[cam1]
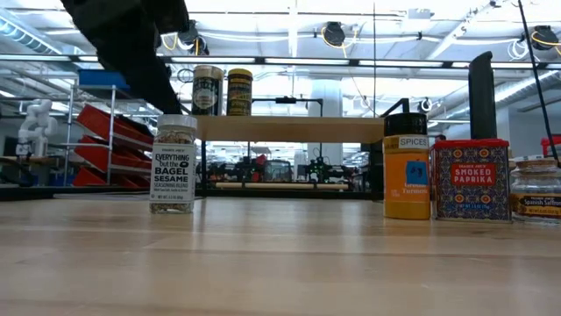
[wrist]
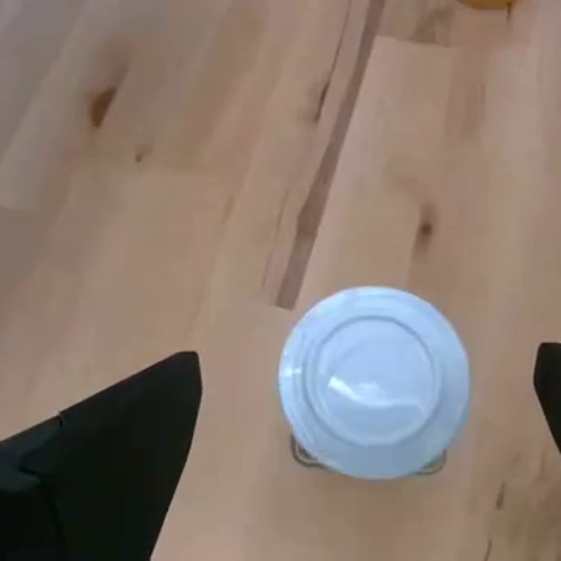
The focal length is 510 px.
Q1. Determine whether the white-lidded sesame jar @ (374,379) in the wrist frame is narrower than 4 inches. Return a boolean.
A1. true

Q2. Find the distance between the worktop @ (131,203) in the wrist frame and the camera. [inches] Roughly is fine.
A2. 10 inches

